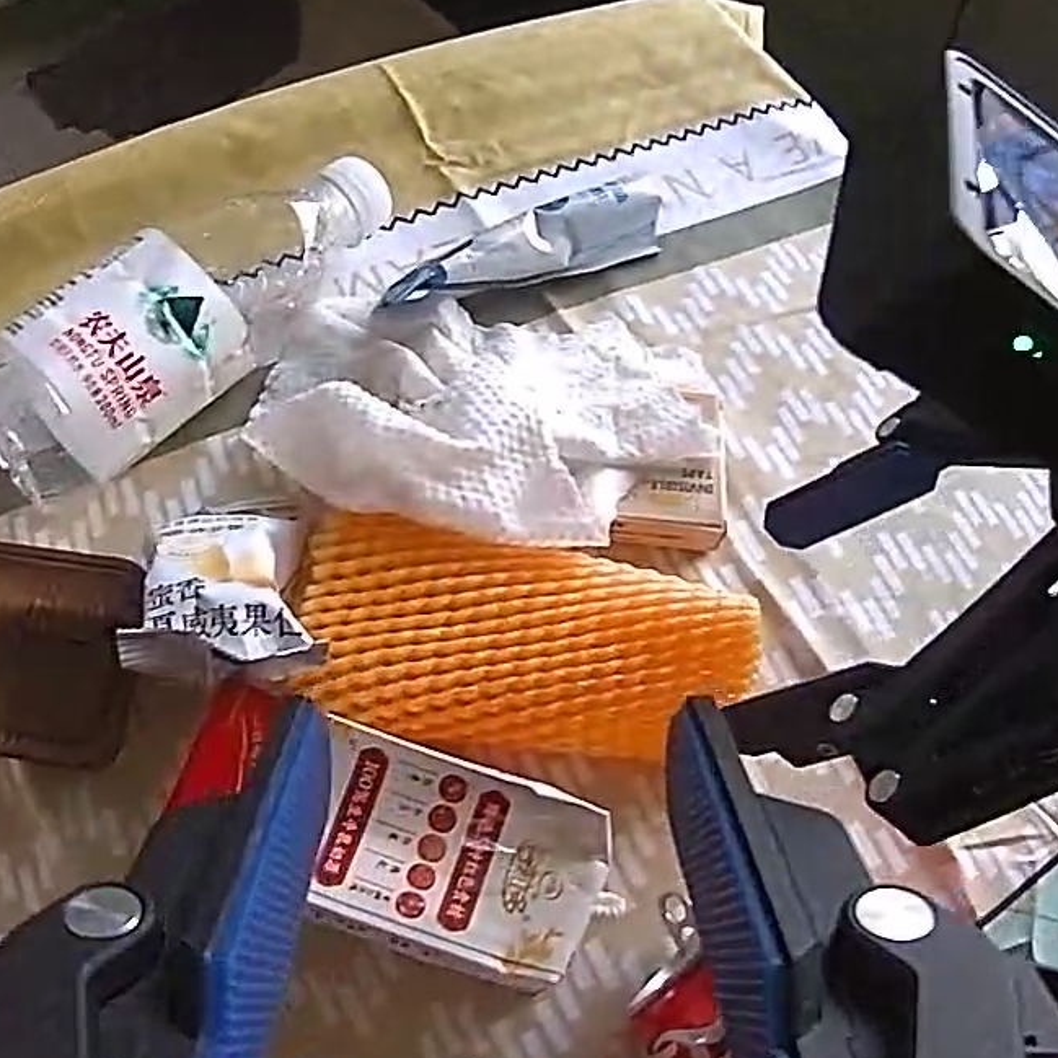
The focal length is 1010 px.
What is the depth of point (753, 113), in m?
0.457
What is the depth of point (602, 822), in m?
0.252
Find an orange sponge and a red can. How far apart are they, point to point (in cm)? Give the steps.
Orange sponge: pixel (454, 636), depth ≈ 28.9 cm
Red can: pixel (670, 1011), depth ≈ 21.5 cm
Offset in the image plane ≈ 9.9 cm
Depth offset = 28.9 − 21.5 = 7.4 cm
Straight-line distance = √(offset in the image plane² + depth offset²) = √(9.9² + 7.4²) = 12.4 cm
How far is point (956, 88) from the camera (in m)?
0.161
